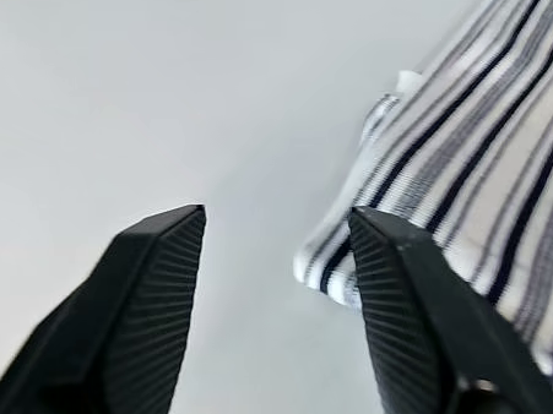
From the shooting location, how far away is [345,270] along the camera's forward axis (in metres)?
0.117

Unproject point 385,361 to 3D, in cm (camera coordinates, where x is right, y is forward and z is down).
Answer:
(2.1, 7.2, 3.0)

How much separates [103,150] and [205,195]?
5.7 centimetres

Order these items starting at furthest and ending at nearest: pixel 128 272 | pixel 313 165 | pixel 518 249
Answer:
1. pixel 313 165
2. pixel 518 249
3. pixel 128 272

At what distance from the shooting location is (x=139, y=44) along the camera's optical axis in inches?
8.38

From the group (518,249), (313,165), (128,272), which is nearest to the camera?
(128,272)

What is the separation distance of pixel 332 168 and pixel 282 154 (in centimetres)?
2.2

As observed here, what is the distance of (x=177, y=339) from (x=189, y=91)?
5.41 inches

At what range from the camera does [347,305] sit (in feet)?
0.370

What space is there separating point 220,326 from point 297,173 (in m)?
0.064

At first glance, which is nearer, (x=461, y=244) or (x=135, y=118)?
(x=461, y=244)

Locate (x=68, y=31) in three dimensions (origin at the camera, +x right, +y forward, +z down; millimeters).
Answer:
(-128, 230, -108)

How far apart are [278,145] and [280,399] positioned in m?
0.096

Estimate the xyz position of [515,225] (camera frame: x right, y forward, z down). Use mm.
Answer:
(79, 121, 6)

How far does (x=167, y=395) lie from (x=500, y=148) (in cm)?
13.9

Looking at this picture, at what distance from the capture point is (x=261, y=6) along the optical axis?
0.745 ft

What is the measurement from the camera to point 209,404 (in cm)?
10.2

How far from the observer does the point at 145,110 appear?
17.9cm

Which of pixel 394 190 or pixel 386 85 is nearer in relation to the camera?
pixel 394 190

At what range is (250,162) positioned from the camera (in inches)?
6.00

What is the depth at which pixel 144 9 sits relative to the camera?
23.9 centimetres

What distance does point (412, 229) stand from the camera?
78 mm

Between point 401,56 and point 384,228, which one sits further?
point 401,56
